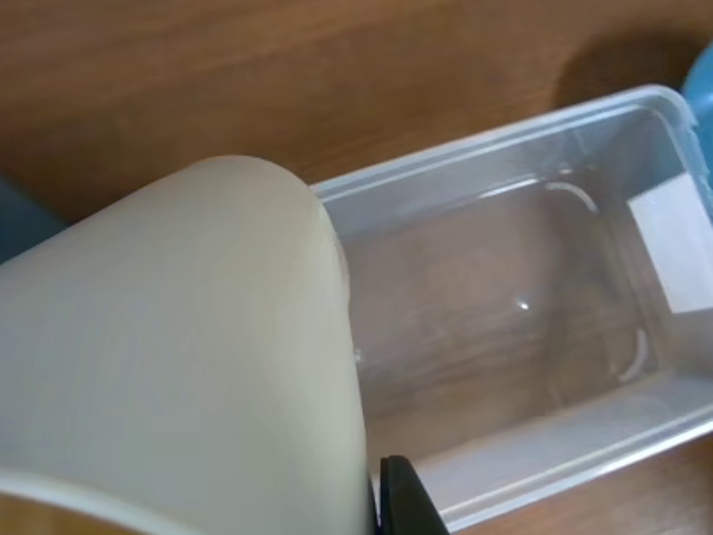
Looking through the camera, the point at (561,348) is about 392 mm away.
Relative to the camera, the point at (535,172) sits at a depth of 397 mm.
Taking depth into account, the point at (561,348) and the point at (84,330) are 368 mm apart.
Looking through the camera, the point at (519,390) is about 386 mm away.
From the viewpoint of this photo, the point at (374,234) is 401 mm away.
